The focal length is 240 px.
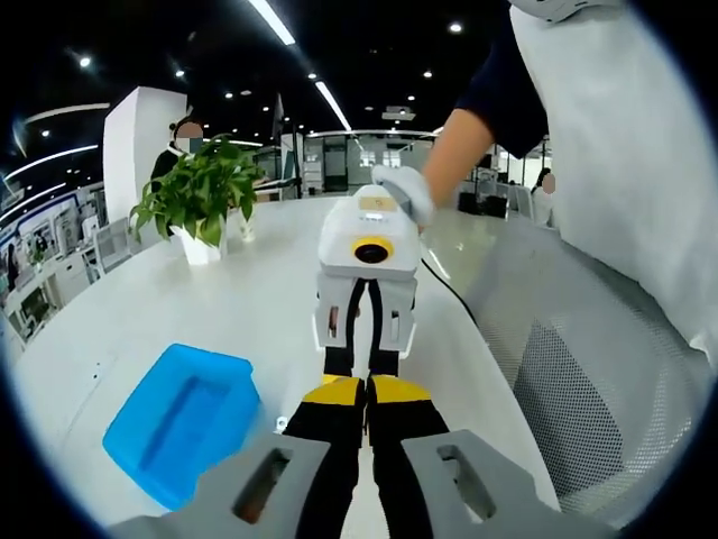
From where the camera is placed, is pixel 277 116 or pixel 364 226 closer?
pixel 364 226

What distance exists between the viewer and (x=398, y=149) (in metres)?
5.183

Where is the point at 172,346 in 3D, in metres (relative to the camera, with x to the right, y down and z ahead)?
(-0.217, 0.086, 0.193)

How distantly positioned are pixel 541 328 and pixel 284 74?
167.67 inches

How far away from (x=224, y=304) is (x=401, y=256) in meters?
0.354

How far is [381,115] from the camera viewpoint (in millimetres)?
4818

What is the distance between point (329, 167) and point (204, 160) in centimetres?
530.2

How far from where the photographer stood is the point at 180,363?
0.198m

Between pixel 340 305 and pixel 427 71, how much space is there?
14.428 feet

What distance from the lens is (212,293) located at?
0.407m

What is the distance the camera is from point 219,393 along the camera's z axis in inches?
8.03

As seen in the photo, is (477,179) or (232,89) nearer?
(232,89)

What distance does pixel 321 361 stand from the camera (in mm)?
266

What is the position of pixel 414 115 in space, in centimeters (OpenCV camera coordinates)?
(122.3, -373.4, 474.0)

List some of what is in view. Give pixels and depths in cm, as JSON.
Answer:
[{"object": "potted plant", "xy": [199, 202], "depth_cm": 43.9}]

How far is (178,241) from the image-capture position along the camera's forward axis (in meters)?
0.801

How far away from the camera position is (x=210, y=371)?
0.203m

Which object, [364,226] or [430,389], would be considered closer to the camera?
[364,226]
